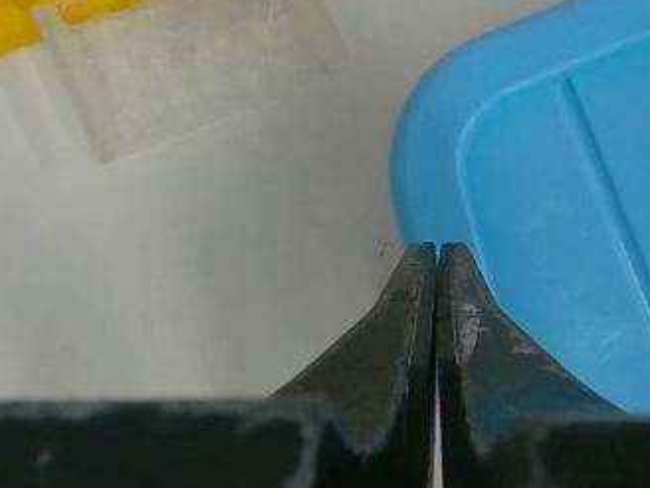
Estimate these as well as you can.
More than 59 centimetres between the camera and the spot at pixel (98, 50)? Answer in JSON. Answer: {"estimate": false}
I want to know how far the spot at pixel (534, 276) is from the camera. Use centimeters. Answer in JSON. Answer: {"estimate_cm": 21.7}
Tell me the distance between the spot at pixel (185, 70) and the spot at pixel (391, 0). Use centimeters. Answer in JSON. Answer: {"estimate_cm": 12.5}
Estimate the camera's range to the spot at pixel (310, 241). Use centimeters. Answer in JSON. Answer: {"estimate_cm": 40.7}
